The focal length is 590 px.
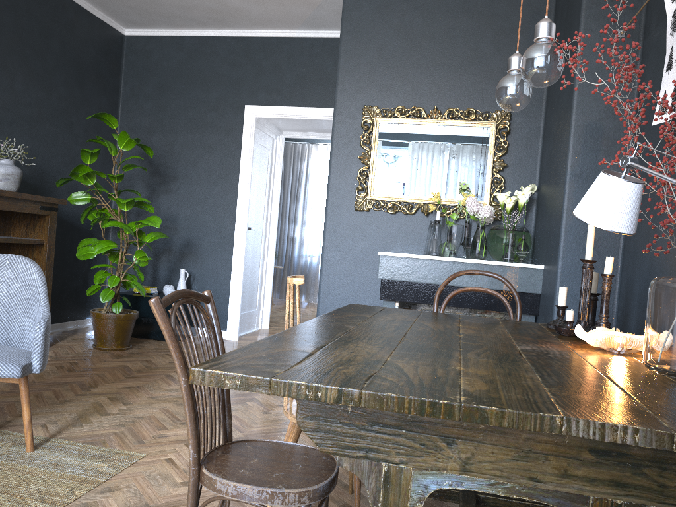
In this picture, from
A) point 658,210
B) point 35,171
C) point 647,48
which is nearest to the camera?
point 658,210

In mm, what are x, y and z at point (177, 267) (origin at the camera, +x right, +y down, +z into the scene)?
(-1595, 48, 5833)

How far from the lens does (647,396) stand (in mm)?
1140

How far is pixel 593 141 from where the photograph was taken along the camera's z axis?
2.95 m

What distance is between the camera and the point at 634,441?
905mm

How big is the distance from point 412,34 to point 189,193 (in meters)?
2.74

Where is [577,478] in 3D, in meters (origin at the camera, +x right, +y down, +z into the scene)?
(0.45, 0.40, 1.09)

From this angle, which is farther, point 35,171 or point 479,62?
point 35,171

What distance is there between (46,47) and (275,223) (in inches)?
110

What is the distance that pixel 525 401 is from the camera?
101cm

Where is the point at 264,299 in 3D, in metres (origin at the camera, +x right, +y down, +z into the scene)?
(-0.83, 0.41, 6.59)

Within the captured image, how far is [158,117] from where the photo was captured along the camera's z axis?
587 cm

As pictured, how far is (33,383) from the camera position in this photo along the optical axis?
3526 millimetres

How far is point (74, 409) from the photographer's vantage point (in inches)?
122

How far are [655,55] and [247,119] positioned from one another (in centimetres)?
380

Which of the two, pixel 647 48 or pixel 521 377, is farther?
pixel 647 48

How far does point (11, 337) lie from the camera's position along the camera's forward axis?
8.62ft

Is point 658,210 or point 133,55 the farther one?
point 133,55

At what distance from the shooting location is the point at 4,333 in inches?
104

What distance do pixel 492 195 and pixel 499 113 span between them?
58cm

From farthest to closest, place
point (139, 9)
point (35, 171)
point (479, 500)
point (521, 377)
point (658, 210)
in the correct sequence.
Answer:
point (139, 9) > point (35, 171) > point (658, 210) > point (479, 500) > point (521, 377)

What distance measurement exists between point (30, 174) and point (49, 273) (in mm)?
916

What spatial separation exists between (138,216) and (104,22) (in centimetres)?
187
